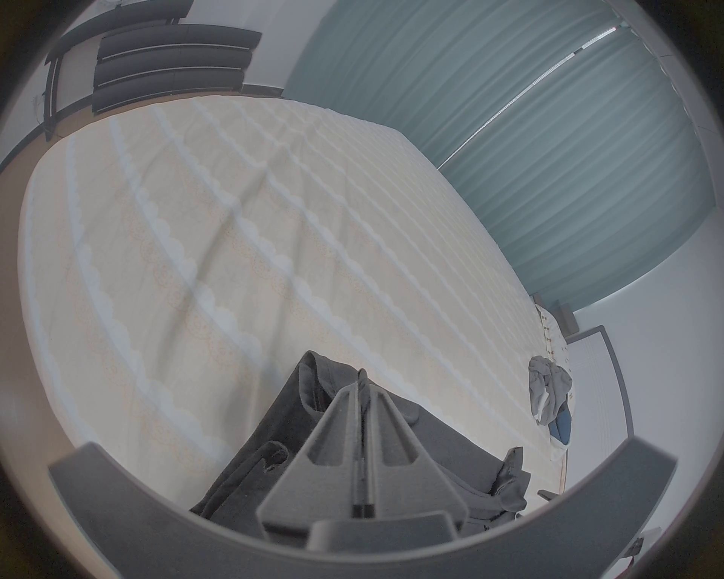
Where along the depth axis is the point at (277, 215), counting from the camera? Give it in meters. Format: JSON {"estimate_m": 0.210}
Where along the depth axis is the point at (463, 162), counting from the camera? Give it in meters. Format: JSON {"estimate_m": 1.175}
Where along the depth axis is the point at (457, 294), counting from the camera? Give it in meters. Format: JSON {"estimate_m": 0.385}
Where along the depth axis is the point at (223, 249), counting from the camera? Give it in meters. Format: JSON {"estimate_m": 0.159}
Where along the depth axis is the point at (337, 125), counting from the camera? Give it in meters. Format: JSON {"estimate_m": 0.463}
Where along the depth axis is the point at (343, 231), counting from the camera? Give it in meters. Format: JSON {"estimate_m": 0.264}
